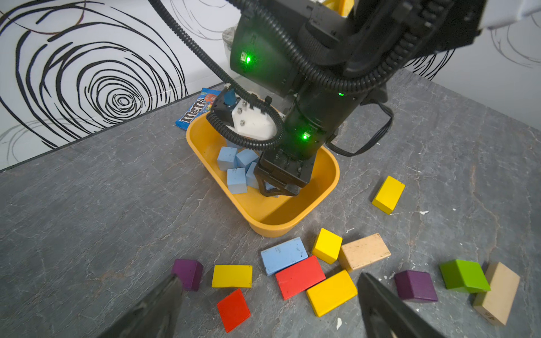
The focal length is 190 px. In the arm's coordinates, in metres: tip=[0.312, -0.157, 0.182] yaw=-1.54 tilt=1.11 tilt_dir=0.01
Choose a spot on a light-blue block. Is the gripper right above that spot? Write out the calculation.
Light-blue block: at (288, 252)
Going straight down, the gripper lands at: (264, 304)
Error right in the image ≈ 0.032 m
Error up in the image ≈ 0.055 m
Image right, in the arm's axes = (cos(yaw), sin(yaw)) = (cos(-1.54), sin(-1.54)) = (0.031, -1.000)
Image up, in the arm's axes = (-sin(yaw), cos(yaw)) = (1.000, 0.031)
Move = error right × image right + error up × image up = 0.032 × (0.031, -1.000) + 0.055 × (1.000, 0.031) = (0.056, -0.030) m
Target = tip + move = (0.312, -0.157) + (0.056, -0.030) = (0.368, -0.187) m
Length of the move = √(0.056² + (-0.030)²) = 0.064 m
Lined up (within 0.02 m)? 0.064 ≥ 0.02, so no
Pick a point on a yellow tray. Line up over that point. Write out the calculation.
Yellow tray: at (273, 215)
Going straight down, the gripper lands at: (264, 304)
Error right in the image ≈ 0.013 m
Error up in the image ≈ 0.112 m
Image right, in the arm's axes = (cos(yaw), sin(yaw)) = (cos(-1.54), sin(-1.54)) = (0.031, -1.000)
Image up, in the arm's axes = (-sin(yaw), cos(yaw)) = (1.000, 0.031)
Move = error right × image right + error up × image up = 0.013 × (0.031, -1.000) + 0.112 × (1.000, 0.031) = (0.112, -0.010) m
Target = tip + move = (0.312, -0.157) + (0.112, -0.010) = (0.424, -0.167) m
Length of the move = √(0.112² + (-0.010)²) = 0.112 m
Lined up already (within 0.02 m)? 0.112 ≥ 0.02, so no
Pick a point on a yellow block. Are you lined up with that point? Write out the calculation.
Yellow block: at (335, 290)
Going straight down, the gripper lands at: (264, 304)
Error right in the image ≈ 0.088 m
Error up in the image ≈ 0.013 m
Image right, in the arm's axes = (cos(yaw), sin(yaw)) = (cos(-1.54), sin(-1.54)) = (0.031, -1.000)
Image up, in the arm's axes = (-sin(yaw), cos(yaw)) = (1.000, 0.031)
Move = error right × image right + error up × image up = 0.088 × (0.031, -1.000) + 0.013 × (1.000, 0.031) = (0.016, -0.088) m
Target = tip + move = (0.312, -0.157) + (0.016, -0.088) = (0.328, -0.245) m
Length of the move = √(0.016² + (-0.088)²) = 0.089 m
Lined up (within 0.02 m)? 0.089 ≥ 0.02, so no
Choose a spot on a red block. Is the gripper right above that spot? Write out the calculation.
Red block: at (303, 275)
Going straight down, the gripper lands at: (264, 304)
Error right in the image ≈ 0.050 m
Error up in the image ≈ 0.029 m
Image right, in the arm's axes = (cos(yaw), sin(yaw)) = (cos(-1.54), sin(-1.54)) = (0.031, -1.000)
Image up, in the arm's axes = (-sin(yaw), cos(yaw)) = (1.000, 0.031)
Move = error right × image right + error up × image up = 0.050 × (0.031, -1.000) + 0.029 × (1.000, 0.031) = (0.031, -0.049) m
Target = tip + move = (0.312, -0.157) + (0.031, -0.049) = (0.343, -0.206) m
Length of the move = √(0.031² + (-0.049)²) = 0.058 m
Lined up (within 0.02 m)? 0.058 ≥ 0.02, so no
